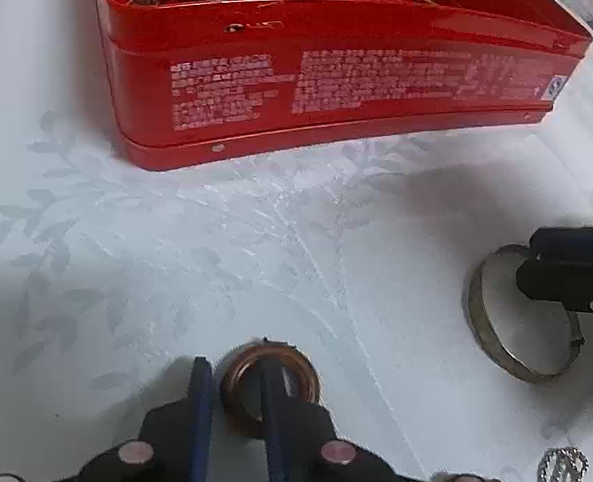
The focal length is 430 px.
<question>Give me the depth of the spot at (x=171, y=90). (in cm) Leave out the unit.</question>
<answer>12.7</answer>
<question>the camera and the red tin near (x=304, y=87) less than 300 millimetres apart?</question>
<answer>Yes.</answer>
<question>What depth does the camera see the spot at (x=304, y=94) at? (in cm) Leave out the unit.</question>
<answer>15.1</answer>
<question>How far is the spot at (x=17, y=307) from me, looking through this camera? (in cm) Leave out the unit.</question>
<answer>11.8</answer>
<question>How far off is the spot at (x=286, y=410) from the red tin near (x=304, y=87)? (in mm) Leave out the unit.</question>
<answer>108</answer>
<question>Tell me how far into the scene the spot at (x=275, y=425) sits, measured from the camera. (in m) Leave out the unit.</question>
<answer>0.090</answer>
